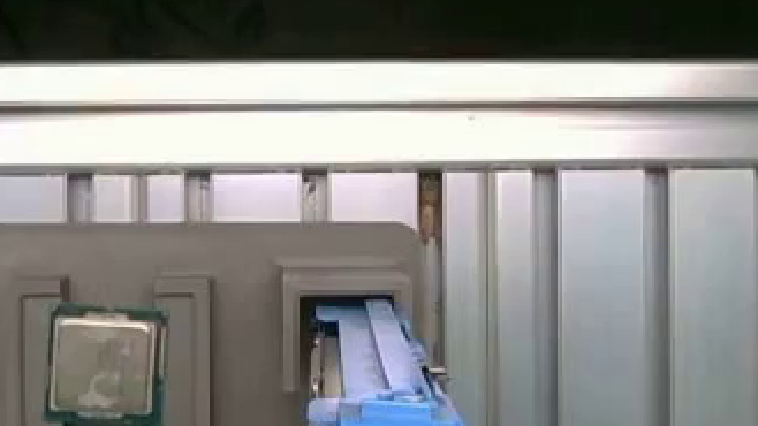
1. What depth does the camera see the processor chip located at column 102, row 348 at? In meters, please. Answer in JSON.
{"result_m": 0.29}
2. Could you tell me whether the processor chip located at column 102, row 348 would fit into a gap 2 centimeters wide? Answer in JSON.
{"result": false}
